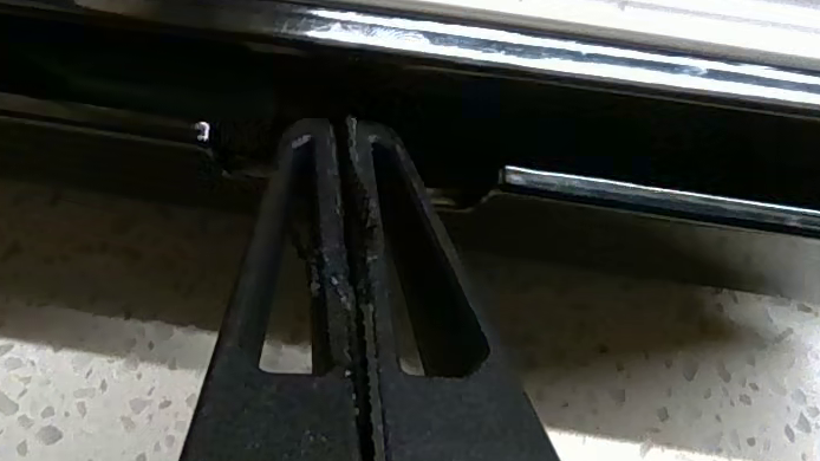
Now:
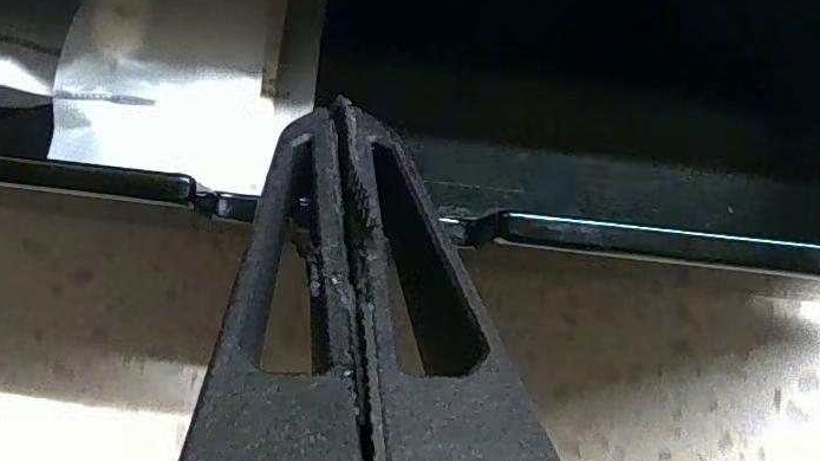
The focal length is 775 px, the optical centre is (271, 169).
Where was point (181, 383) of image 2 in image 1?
out of view
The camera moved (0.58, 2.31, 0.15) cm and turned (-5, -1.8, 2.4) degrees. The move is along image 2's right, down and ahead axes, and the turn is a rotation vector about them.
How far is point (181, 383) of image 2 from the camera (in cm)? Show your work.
Same point in image 1: out of view, so can't triangulate
Estimated depth: about 16.6 cm
